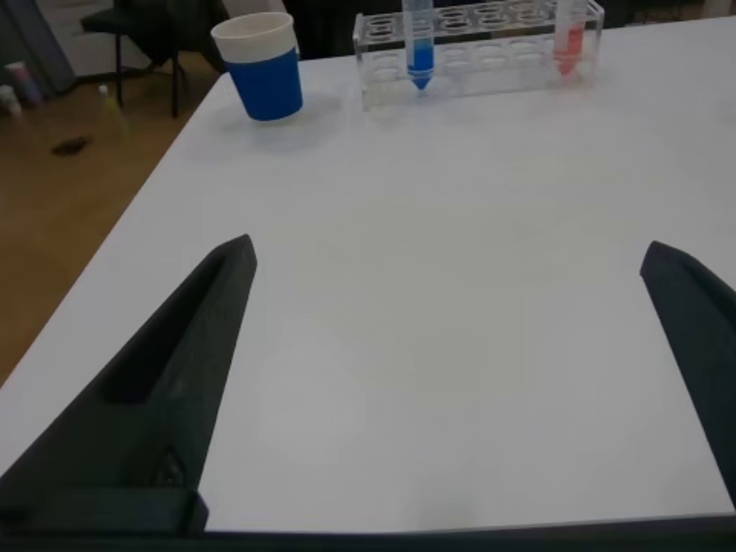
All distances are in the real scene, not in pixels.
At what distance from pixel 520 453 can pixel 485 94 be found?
391 millimetres

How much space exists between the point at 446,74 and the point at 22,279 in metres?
1.61

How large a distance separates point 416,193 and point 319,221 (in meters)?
0.08

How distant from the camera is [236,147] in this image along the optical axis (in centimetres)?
48.9

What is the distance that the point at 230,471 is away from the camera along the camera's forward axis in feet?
0.80

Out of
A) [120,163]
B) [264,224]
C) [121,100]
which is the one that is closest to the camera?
[264,224]

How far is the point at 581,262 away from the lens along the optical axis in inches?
12.19

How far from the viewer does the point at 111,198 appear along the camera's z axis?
6.270ft

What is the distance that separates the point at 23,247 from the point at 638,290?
6.455 feet

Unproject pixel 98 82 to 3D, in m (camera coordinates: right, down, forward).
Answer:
(-1.523, -1.103, 2.910)

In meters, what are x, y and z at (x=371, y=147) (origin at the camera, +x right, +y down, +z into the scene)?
(0.004, -0.117, 0.452)

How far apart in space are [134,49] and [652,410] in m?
3.23

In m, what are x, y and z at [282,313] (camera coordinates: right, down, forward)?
(-0.053, 0.024, 0.317)

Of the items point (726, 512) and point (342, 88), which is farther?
point (342, 88)

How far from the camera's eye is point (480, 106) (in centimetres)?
48.6

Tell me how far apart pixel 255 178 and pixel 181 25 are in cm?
223.7

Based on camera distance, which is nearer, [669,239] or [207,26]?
[669,239]

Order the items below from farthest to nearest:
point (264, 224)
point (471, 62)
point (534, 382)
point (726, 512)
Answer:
point (471, 62)
point (264, 224)
point (534, 382)
point (726, 512)

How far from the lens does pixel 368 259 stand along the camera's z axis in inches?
13.44

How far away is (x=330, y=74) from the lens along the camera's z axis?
1.954ft

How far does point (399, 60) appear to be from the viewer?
561mm

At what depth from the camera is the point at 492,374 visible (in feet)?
0.85
